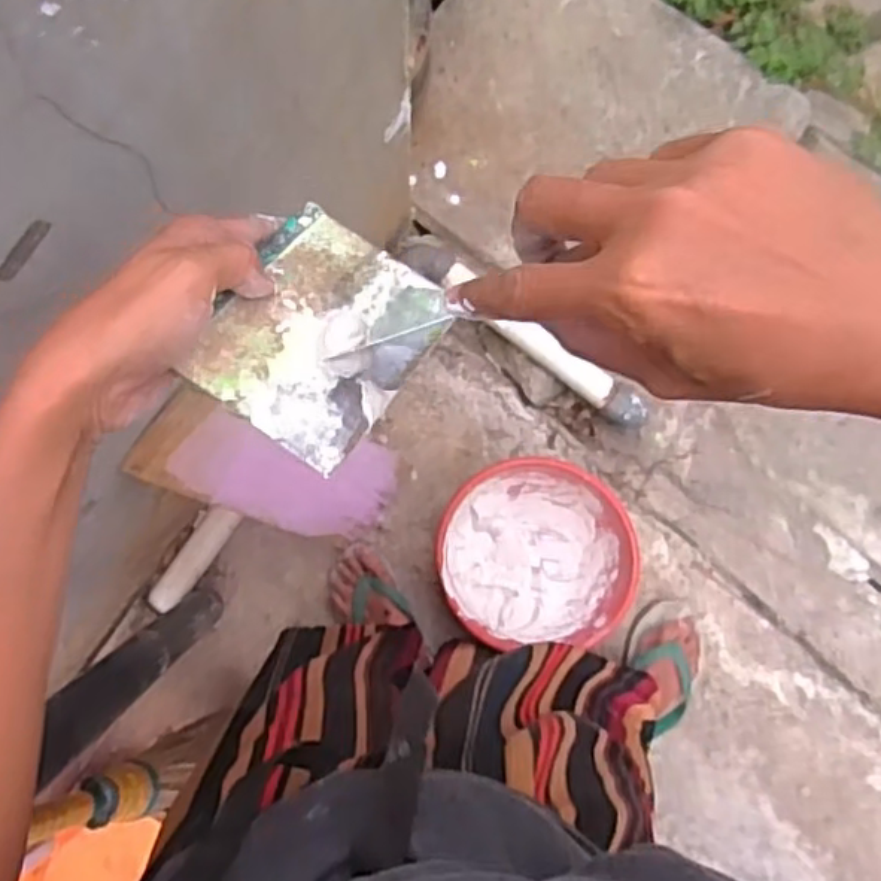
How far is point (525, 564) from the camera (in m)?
1.15
